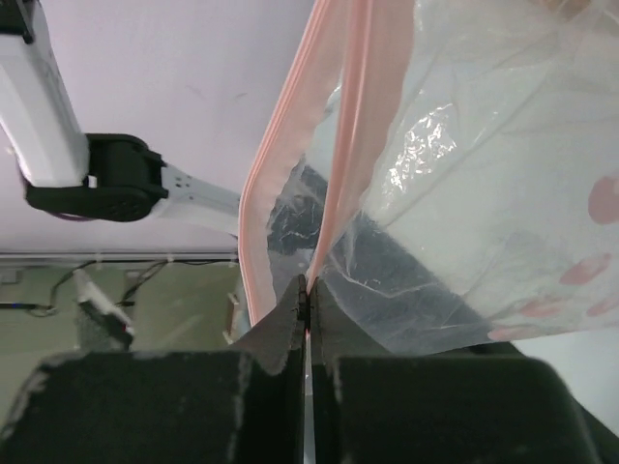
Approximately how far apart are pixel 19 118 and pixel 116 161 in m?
0.109

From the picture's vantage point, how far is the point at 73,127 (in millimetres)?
371

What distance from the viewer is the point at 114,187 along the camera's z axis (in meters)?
0.419

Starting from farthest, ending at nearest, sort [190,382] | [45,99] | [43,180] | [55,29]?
[55,29] > [43,180] > [45,99] > [190,382]

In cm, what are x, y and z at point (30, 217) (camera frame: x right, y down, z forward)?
(-58.4, -1.7, 78.3)

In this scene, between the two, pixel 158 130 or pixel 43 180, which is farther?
pixel 158 130

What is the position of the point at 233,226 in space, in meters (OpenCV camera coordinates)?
(-0.115, -0.001, 0.568)

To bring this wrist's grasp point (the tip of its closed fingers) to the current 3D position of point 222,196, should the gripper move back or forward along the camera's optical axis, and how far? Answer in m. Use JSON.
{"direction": "forward", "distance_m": 0.396}

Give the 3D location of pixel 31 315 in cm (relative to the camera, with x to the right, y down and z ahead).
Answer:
(-70.2, 22.6, 94.0)

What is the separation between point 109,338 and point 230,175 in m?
0.462

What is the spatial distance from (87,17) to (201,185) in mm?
417

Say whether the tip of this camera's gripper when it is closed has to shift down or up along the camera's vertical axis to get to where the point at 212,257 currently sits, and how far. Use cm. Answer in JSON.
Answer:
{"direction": "down", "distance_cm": 6.4}

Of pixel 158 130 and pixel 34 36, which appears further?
pixel 158 130

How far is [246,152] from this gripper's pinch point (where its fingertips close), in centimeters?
81.0

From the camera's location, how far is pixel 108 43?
2.281 feet

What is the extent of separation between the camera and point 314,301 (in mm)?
109

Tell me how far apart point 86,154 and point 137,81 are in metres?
0.411

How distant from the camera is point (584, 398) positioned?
334mm

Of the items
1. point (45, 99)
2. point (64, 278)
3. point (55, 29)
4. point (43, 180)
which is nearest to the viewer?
point (45, 99)

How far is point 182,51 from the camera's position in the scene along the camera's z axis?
751mm

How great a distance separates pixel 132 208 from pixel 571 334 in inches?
18.89

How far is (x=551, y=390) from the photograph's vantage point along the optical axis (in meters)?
0.031

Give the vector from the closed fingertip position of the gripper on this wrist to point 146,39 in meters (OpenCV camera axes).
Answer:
(-0.309, -0.373, 0.566)

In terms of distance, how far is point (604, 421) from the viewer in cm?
32.0

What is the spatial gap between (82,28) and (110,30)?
4.4 centimetres

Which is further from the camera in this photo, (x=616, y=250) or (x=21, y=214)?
(x=21, y=214)

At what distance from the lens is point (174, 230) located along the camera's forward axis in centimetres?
92.9
